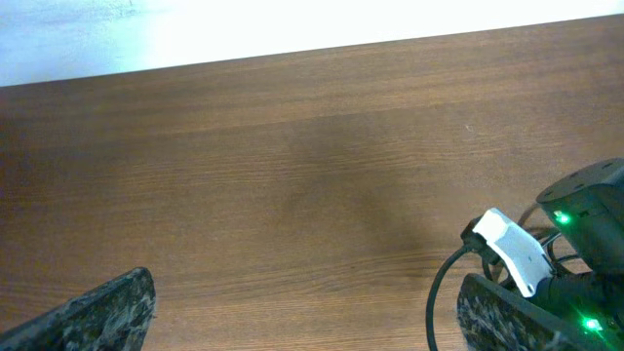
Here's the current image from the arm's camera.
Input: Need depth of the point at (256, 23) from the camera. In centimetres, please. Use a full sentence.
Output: The distance between the lens and the point at (256, 23) is 52.9cm.
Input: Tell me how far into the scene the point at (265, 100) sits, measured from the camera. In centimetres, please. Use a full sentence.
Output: The distance from the camera to the point at (265, 100) is 55.6cm.
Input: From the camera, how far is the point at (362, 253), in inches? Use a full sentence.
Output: The point at (362, 253) has a depth from the camera of 17.6in.
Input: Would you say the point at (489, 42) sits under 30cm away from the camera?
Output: No.
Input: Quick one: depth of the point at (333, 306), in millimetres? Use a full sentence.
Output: Relative to the camera, the point at (333, 306) sits at a depth of 424mm.
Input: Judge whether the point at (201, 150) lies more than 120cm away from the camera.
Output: No.
